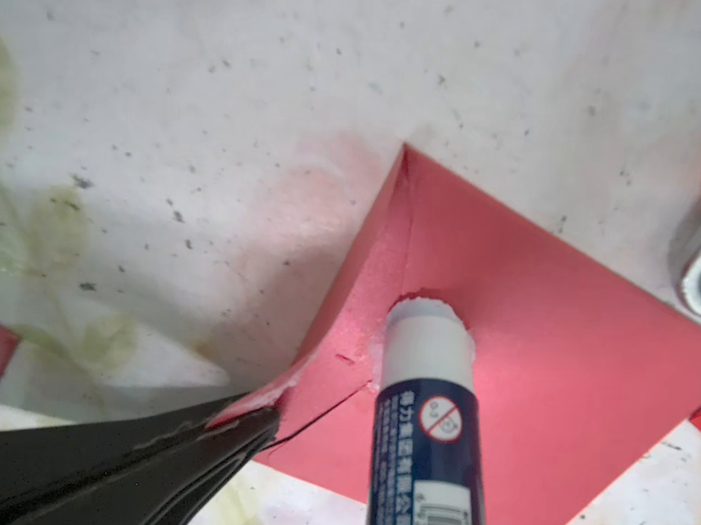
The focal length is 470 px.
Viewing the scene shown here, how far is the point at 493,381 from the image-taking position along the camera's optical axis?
5.10 inches

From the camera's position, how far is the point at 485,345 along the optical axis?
12.4 centimetres

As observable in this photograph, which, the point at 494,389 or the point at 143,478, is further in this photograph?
the point at 494,389

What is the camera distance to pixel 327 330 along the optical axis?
4.92 inches

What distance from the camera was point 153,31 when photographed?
10.4 cm

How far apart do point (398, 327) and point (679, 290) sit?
0.068 meters

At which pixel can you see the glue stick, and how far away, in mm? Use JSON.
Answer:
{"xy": [425, 416], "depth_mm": 95}

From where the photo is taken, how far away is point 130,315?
14.0 cm

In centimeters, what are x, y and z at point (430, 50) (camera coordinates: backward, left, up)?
(-9.5, -1.7, 3.9)

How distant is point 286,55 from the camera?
101 mm

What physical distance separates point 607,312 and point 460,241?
4.4 cm

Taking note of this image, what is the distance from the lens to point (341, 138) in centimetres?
10.7

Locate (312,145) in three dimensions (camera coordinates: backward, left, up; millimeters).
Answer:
(-108, 7, 24)

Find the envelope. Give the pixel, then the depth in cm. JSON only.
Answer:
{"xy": [564, 375], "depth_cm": 12.5}

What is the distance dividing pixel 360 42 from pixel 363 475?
12.4 centimetres

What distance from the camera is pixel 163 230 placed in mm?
125

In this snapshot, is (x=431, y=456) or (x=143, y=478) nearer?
(x=431, y=456)

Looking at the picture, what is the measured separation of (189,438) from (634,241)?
11.8 cm
